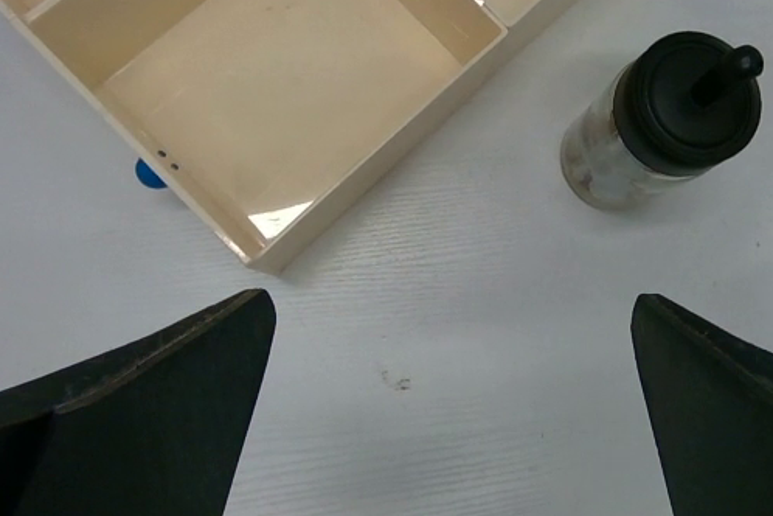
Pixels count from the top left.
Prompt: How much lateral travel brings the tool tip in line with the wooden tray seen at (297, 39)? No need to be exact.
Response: Maybe 10 cm to the left.

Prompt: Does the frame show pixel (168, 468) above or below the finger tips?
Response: Pixel (168, 468) appears below the finger tips in the frame.

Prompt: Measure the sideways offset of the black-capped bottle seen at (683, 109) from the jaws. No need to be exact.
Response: About 9 cm to the right.

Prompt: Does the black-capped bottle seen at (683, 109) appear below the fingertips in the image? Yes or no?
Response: No.

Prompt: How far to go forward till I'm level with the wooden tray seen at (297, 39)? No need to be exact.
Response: The wooden tray seen at (297, 39) is 23 cm ahead.

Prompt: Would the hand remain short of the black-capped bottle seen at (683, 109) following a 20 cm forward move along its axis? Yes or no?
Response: No.

